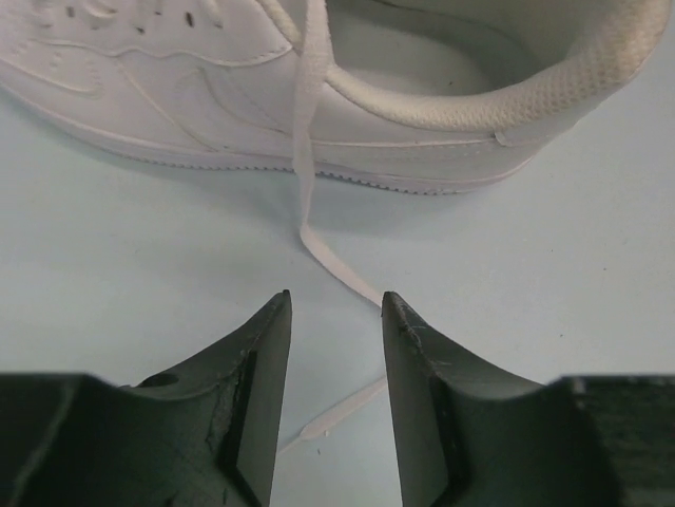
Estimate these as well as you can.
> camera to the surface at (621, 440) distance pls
~0.032 m
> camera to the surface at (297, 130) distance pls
~0.133 m
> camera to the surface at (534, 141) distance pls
~0.128 m
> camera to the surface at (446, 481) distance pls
~0.068 m
